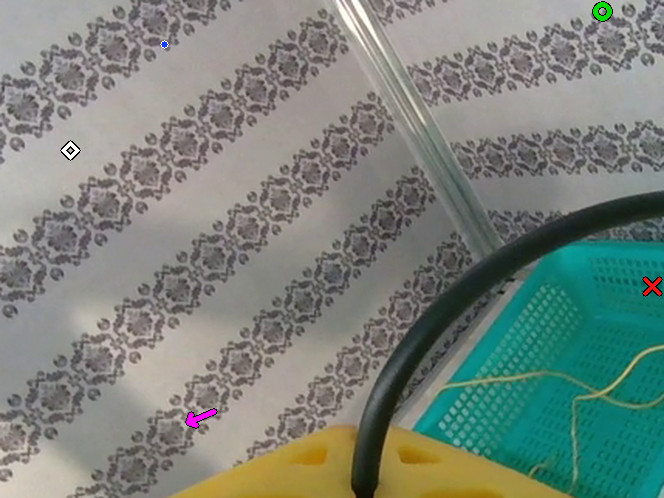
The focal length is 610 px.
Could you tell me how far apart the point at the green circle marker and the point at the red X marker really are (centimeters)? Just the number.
32.3
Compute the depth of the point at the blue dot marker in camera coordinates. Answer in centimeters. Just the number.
72.0
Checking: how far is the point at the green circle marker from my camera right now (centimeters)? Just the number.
60.0
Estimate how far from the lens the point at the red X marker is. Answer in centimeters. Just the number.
70.7
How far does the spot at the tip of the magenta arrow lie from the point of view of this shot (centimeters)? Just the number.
78.1
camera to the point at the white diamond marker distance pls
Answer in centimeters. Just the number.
67.8
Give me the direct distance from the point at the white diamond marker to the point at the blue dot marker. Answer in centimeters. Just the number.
16.8
